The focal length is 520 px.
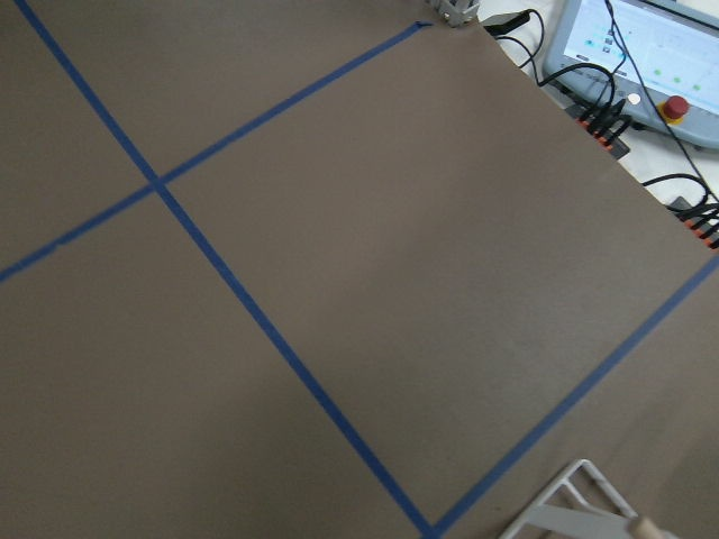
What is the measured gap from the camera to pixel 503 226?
51.7cm

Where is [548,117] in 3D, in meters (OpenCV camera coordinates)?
(0.205, -0.165, 0.568)

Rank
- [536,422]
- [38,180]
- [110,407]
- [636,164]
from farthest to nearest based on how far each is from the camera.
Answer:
1. [636,164]
2. [38,180]
3. [536,422]
4. [110,407]

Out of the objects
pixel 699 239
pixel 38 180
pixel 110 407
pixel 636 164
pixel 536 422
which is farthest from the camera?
pixel 636 164

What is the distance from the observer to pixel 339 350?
0.458 meters

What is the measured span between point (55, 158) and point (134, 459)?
11.52 inches

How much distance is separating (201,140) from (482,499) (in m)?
0.419

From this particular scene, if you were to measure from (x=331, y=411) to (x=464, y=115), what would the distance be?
33.8 cm

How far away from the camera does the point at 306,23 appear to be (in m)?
0.581

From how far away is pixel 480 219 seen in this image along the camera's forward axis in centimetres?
51.7

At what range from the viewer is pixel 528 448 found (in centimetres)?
44.4

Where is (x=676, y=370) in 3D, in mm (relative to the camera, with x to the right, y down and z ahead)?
(293, 95, 481)

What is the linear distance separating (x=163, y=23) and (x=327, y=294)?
1.166ft

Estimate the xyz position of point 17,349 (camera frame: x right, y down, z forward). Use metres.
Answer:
(-0.287, 0.069, 0.433)

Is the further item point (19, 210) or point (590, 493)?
point (19, 210)

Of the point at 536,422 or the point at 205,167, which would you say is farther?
the point at 205,167

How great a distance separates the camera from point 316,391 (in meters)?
0.445

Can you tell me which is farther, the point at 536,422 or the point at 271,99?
the point at 271,99

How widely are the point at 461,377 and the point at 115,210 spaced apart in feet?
1.156

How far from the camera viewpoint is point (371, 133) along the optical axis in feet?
1.771

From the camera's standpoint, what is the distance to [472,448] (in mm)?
440

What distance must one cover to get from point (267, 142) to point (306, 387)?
0.814 ft

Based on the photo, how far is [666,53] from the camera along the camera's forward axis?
720 mm
